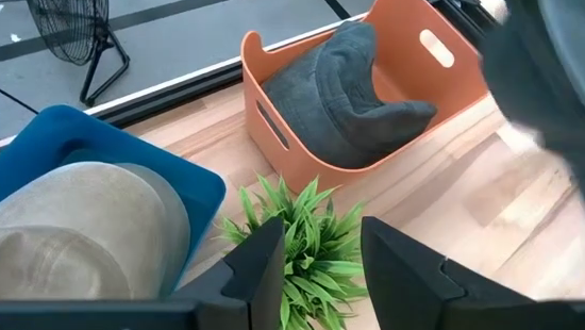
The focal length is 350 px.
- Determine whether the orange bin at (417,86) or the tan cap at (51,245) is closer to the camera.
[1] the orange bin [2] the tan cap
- [2] the tan cap
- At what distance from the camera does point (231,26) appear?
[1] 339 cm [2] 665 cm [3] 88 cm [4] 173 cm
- [4] 173 cm
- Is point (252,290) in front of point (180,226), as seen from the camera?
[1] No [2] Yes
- [2] Yes
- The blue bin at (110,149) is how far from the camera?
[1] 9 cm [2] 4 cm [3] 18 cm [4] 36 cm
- [4] 36 cm
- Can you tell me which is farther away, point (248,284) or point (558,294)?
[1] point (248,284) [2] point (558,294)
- [2] point (558,294)
